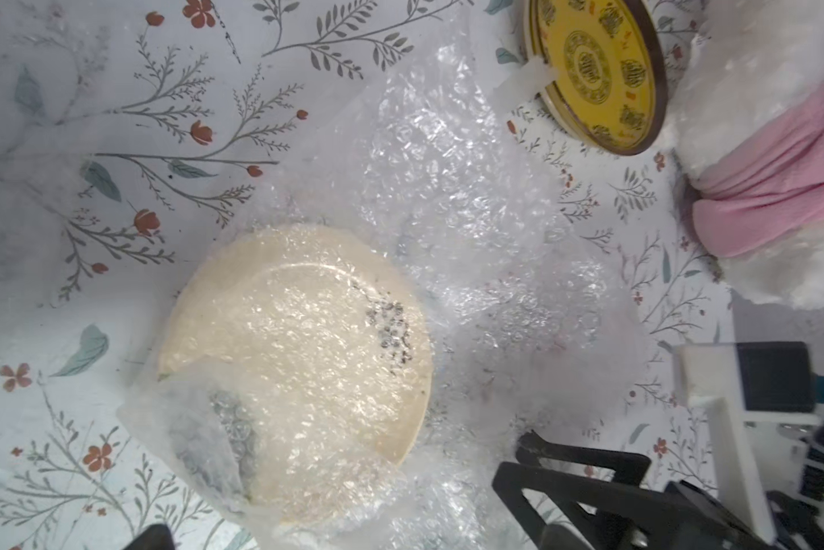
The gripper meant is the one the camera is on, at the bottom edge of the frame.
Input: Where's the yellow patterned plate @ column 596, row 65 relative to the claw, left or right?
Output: Right
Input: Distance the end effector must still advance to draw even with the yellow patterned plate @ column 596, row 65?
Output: 0.308 m
